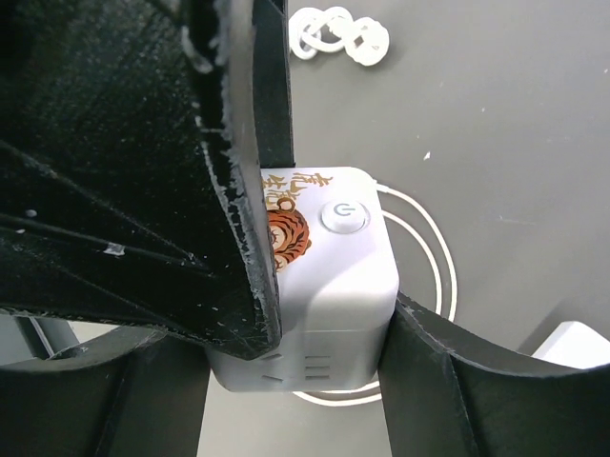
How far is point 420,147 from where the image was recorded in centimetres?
27.3

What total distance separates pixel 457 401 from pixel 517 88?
268 millimetres

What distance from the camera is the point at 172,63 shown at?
39mm

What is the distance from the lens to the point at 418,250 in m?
0.254

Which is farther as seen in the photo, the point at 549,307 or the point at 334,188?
the point at 549,307

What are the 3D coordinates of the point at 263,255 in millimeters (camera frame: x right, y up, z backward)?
(-7, -4, -66)

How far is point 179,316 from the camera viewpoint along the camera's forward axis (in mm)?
76

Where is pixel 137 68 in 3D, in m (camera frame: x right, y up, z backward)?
(-0.019, 0.018, -0.041)

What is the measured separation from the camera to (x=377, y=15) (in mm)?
313

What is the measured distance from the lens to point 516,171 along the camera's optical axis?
0.250 meters

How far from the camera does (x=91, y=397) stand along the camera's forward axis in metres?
0.056

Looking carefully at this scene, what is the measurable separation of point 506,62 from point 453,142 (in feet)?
0.241

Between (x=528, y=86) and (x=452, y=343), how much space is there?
0.254 metres

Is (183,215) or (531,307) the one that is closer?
(183,215)

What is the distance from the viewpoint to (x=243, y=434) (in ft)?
0.837

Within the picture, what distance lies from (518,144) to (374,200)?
0.640 ft

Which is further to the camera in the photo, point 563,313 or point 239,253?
point 563,313

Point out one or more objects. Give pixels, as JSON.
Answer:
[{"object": "small white coiled cable", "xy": [338, 33]}]
